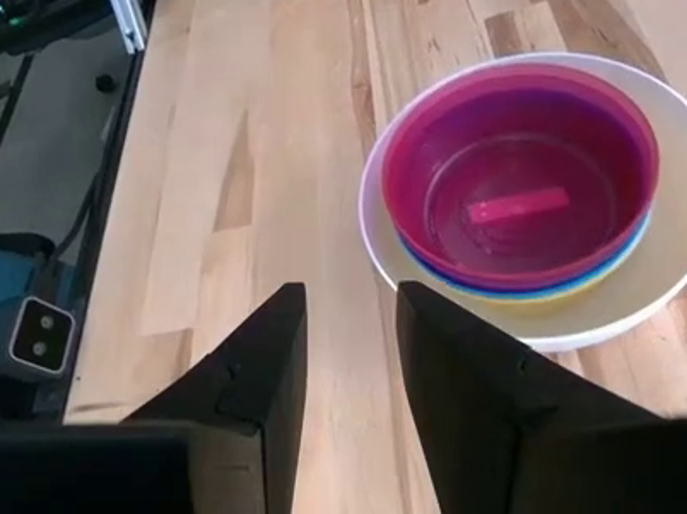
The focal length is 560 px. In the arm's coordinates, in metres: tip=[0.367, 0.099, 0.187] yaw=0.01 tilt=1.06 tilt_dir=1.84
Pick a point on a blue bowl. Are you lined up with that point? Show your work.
Blue bowl: pixel (504, 291)
Where the gripper would land if it went straight down: (509, 484)
Error right in the image ≈ 0.020 m
Error up in the image ≈ 0.063 m
Image right, in the arm's axes = (cos(yaw), sin(yaw)) = (cos(0.01), sin(0.01)) = (1.000, 0.010)
Image up, in the arm's axes = (-sin(yaw), cos(yaw)) = (-0.010, 1.000)
Move = error right × image right + error up × image up = 0.020 × (1.000, 0.010) + 0.063 × (-0.010, 1.000) = (0.019, 0.063) m
Goal = tip + move = (0.367, 0.099) + (0.019, 0.063) = (0.386, 0.162) m
Distance to move = √(0.019² + 0.063²) = 0.066 m
Lined up (within 0.02 m)? 0.066 ≥ 0.02, so no
